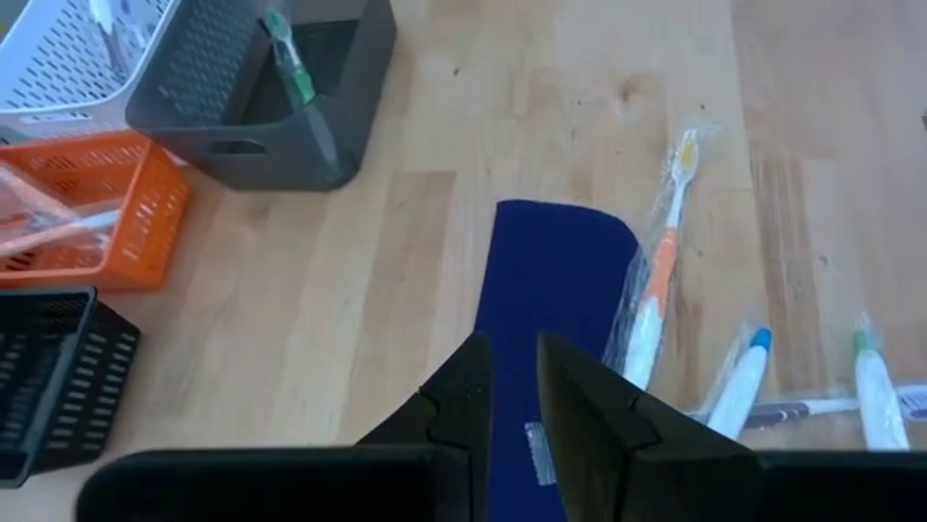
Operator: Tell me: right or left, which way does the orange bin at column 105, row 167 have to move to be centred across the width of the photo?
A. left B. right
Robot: B
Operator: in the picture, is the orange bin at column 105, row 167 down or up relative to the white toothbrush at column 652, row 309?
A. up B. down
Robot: A
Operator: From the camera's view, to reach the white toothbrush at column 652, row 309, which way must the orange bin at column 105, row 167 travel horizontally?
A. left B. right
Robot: B
